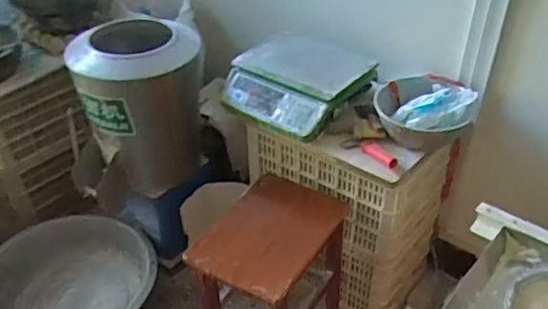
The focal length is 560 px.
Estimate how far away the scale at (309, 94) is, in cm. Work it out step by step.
Endpoints: (221, 98), (377, 63)
True size: about 43.7 cm
Size in the image = sqrt((377 - 221)^2 + (98 - 63)^2) = 160 px
Depth = focal length * true size / size in the image = 560 * 43.7 / 160 = 152.9 cm
